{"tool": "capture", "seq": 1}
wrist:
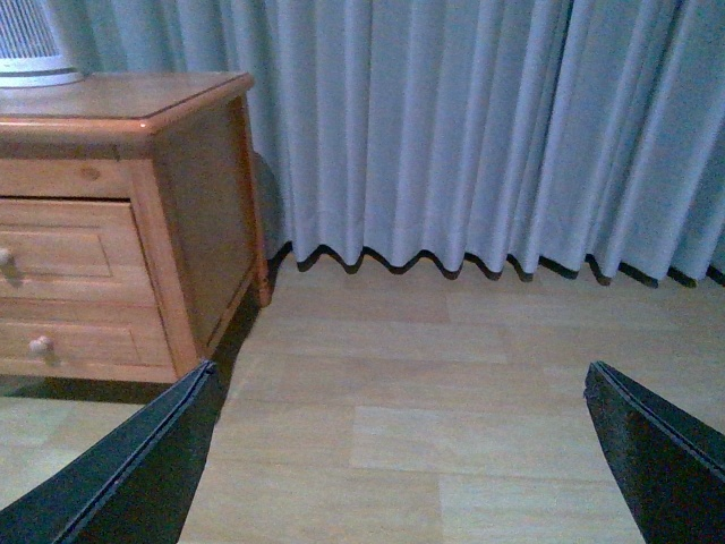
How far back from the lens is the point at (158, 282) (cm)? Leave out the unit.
57.9
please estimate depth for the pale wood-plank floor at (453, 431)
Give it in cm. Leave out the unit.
75.5
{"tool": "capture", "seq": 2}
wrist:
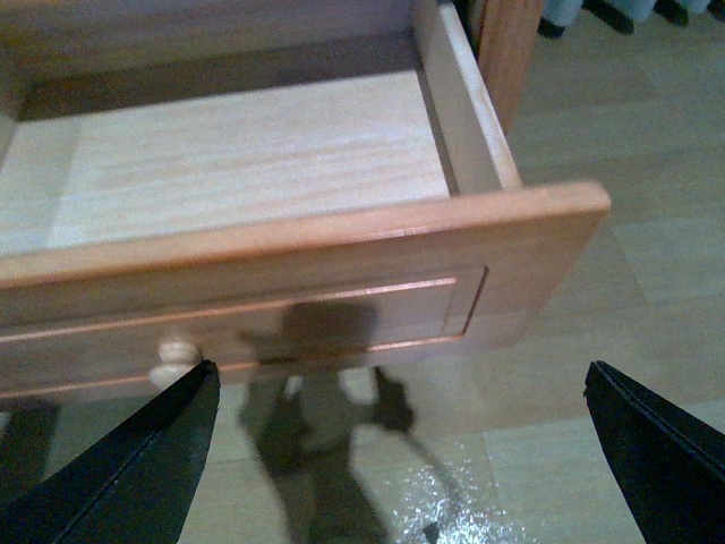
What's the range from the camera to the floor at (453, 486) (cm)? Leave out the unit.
50.0
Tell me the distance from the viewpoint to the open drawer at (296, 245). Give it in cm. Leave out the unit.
16.0
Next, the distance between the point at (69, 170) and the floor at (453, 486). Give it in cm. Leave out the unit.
47.8
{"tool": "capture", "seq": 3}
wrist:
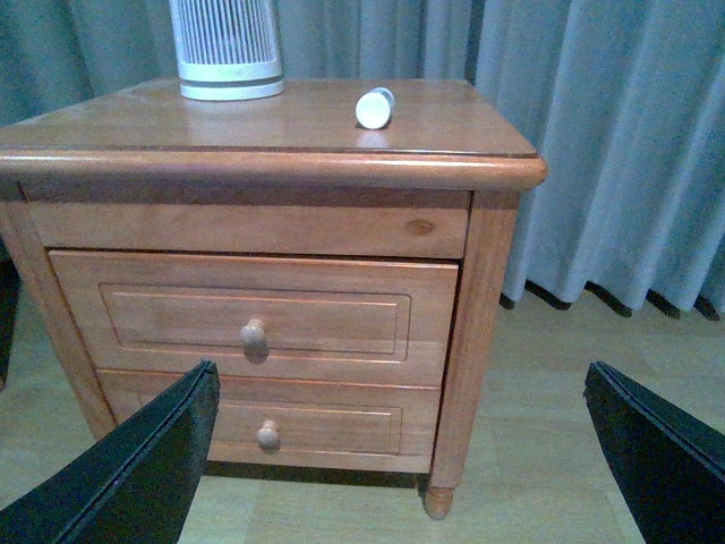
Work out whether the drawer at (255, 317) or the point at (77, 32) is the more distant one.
point at (77, 32)
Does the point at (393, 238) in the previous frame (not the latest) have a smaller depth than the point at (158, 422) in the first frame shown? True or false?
False
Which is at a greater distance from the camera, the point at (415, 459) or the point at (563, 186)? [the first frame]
point at (563, 186)
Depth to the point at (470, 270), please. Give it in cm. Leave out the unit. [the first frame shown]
120.5
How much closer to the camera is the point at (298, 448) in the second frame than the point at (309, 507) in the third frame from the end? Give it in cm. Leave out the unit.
10.5
